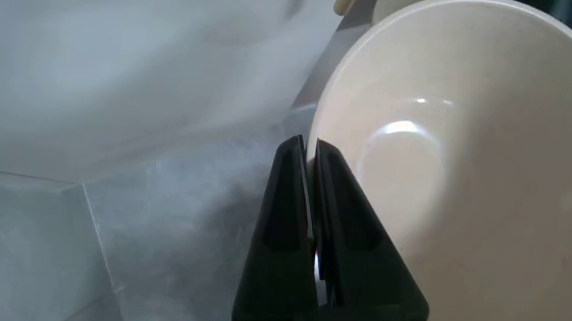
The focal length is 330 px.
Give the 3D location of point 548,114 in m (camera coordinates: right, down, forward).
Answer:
(0.126, -0.022, 0.159)

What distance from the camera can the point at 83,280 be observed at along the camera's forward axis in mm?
580

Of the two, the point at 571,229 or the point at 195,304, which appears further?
the point at 195,304

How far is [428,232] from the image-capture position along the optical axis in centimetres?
17.4

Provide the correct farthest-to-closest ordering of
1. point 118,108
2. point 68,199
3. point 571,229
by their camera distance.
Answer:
point 68,199 > point 118,108 > point 571,229

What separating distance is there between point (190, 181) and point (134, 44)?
57.0 centimetres

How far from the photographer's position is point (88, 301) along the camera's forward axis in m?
0.577

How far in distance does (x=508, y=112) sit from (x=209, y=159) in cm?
64.2

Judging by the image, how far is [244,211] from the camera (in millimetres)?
746

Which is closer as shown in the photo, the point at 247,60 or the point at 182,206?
the point at 247,60

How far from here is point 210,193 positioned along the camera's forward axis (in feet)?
2.417

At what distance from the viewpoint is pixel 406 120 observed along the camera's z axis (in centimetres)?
17.4

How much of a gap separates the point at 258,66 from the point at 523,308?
0.252 metres

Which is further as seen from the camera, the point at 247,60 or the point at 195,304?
the point at 195,304

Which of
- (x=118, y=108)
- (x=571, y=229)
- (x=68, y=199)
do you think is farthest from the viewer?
(x=68, y=199)

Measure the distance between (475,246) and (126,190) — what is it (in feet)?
2.271

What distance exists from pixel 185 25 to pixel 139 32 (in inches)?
0.98

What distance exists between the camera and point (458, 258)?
166mm

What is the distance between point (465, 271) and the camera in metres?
0.161

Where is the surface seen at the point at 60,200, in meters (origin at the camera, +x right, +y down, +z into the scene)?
(-0.404, 0.071, 0.588)

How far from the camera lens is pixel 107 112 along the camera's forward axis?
0.269 metres

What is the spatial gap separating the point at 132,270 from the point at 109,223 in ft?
0.360

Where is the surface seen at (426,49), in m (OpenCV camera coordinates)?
(0.063, -0.049, 0.148)
